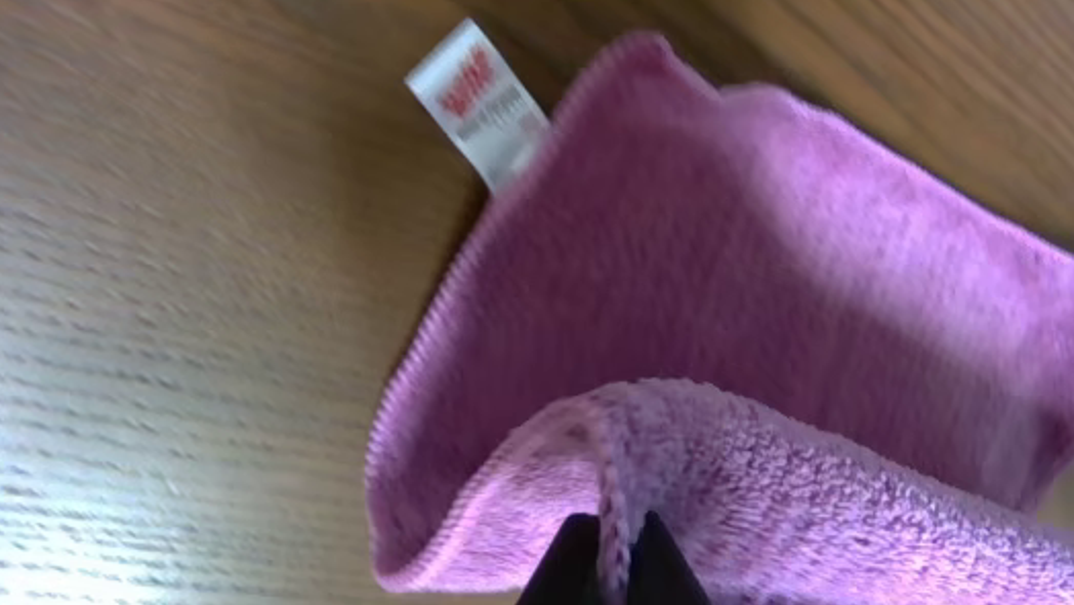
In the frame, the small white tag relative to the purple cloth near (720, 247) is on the left.
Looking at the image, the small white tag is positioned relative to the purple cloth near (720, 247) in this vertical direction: up.
